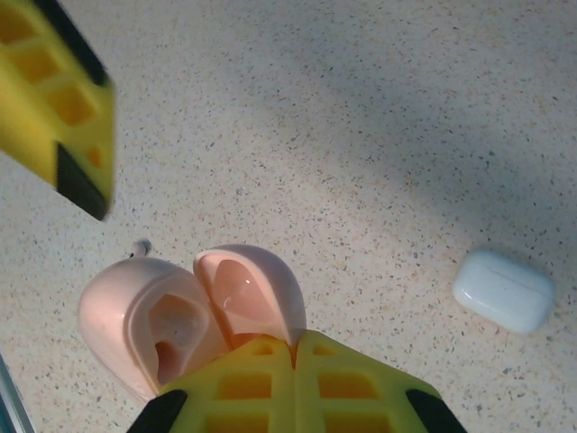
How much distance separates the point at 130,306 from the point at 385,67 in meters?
0.339

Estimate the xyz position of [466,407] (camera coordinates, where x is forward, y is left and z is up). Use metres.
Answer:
(0.239, -0.121, -0.128)

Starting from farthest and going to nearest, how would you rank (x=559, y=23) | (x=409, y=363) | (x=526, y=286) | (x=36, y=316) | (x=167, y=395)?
(x=36, y=316)
(x=559, y=23)
(x=409, y=363)
(x=526, y=286)
(x=167, y=395)

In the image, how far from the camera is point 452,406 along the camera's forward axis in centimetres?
24.2

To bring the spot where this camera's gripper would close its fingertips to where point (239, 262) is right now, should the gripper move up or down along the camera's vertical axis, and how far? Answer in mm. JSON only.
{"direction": "up", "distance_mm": 26}

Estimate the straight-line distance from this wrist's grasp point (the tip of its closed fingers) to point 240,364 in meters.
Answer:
0.024

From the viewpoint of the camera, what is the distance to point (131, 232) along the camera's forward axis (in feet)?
1.157

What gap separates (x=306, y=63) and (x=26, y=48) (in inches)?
12.06

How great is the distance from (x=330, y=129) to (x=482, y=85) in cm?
13.7

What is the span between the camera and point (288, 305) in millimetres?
78

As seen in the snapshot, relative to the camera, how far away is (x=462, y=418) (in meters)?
0.238

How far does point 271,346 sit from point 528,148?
0.293 metres

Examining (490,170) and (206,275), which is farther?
(490,170)

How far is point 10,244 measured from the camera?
1.274 ft

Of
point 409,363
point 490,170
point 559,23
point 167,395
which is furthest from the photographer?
point 559,23

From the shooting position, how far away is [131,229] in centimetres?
35.3

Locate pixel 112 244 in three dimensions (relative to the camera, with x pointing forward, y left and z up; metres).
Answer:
(0.354, 0.179, -0.024)

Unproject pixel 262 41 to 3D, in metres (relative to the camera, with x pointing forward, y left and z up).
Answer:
(0.386, 0.030, 0.197)

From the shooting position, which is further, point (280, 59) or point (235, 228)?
point (280, 59)

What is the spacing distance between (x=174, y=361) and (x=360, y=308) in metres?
0.219

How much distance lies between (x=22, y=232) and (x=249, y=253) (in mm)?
428

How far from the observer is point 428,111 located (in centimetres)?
31.2

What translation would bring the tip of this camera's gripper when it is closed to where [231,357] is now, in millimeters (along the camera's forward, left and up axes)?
(-17, 14, 5)

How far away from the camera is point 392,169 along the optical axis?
304 millimetres

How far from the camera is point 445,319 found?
25.9cm

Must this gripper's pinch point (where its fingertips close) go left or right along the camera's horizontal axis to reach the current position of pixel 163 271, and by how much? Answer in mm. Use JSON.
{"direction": "left", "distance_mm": 27}

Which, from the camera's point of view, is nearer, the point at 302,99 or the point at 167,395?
the point at 167,395
